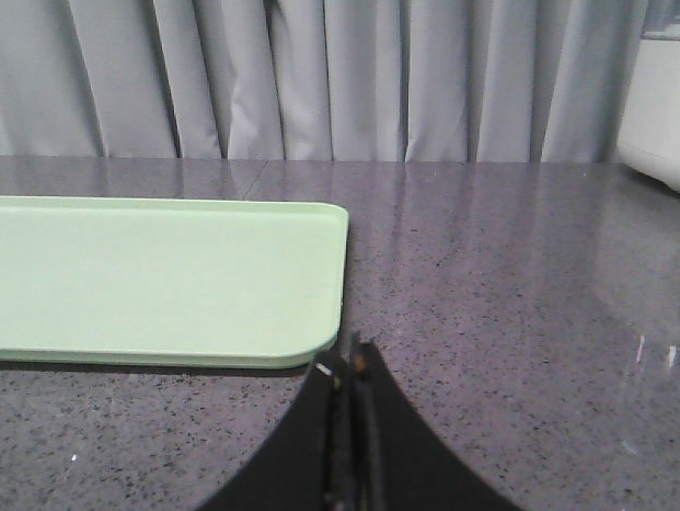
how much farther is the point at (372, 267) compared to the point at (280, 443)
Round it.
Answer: about 13in
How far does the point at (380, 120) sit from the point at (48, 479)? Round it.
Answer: about 24in
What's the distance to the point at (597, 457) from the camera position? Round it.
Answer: about 9in
